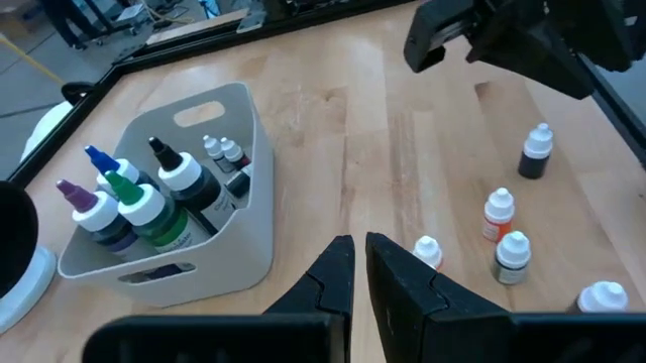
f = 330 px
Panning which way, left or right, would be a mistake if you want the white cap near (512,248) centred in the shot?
Left.
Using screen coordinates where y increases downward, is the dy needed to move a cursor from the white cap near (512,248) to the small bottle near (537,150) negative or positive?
Negative.
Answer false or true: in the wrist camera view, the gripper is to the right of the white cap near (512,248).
False.
